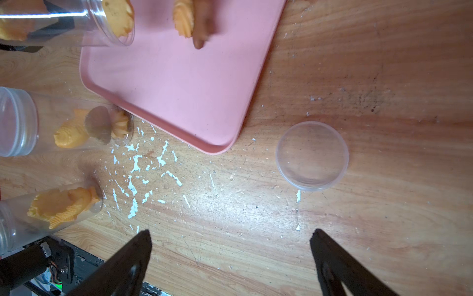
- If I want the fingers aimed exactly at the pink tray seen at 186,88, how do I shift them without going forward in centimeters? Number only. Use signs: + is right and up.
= -6.2, 5.1
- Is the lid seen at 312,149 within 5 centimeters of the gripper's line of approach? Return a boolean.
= false
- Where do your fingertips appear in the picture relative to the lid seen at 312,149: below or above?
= below
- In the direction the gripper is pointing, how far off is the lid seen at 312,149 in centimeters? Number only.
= 8.6
